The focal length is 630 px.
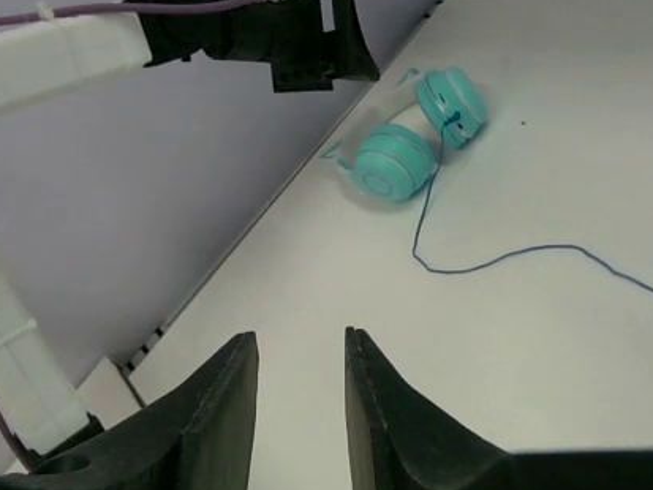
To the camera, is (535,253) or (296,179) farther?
(296,179)

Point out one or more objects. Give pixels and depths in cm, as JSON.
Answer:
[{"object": "headphones", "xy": [407, 147], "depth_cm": 63.2}]

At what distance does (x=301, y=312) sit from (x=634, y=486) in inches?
25.05

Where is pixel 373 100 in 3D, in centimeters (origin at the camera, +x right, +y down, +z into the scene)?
(6.4, -19.4, 84.5)

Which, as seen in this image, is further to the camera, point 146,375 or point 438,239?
point 146,375

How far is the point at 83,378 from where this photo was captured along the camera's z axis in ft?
2.751

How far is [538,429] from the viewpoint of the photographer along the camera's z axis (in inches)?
17.10

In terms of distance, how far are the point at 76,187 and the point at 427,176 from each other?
425 mm

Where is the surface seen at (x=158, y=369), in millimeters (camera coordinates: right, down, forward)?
(-204, 151, 754)

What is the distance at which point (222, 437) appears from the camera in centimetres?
9.6

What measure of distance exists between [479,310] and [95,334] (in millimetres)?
539

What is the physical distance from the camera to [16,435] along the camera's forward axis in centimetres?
49.6

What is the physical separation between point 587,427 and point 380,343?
0.663ft

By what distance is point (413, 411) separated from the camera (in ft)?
0.303

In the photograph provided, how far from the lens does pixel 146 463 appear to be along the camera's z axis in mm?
70

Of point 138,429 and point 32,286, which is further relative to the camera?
point 32,286

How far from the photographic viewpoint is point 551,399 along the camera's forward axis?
0.443 metres

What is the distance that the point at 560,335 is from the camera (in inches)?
18.46
